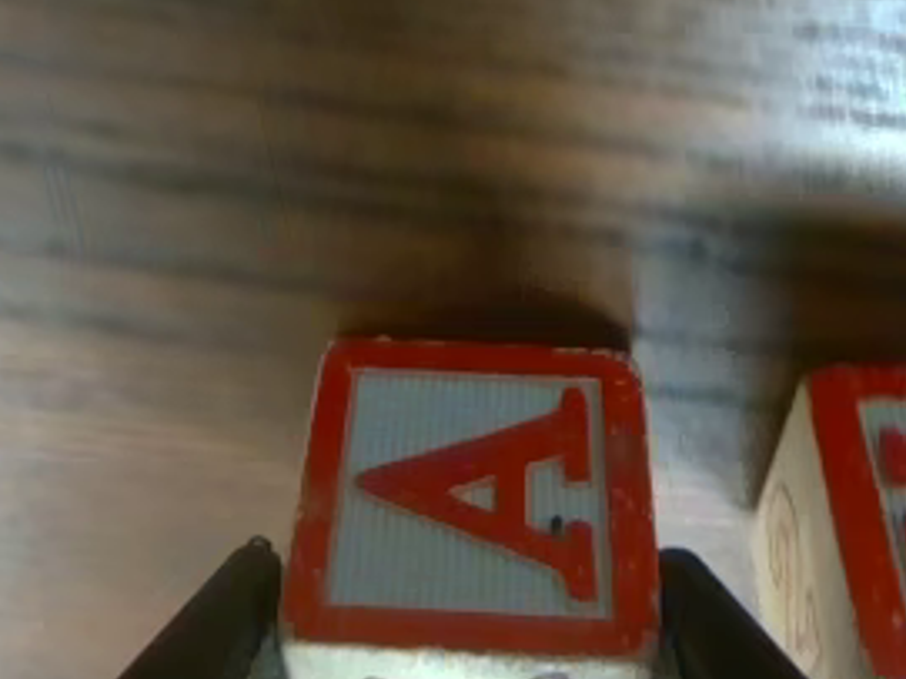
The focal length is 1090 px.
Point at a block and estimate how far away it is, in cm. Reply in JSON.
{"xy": [466, 613], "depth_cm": 8.2}
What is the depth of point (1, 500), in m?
0.128
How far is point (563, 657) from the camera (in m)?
0.080
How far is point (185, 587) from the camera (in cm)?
14.3
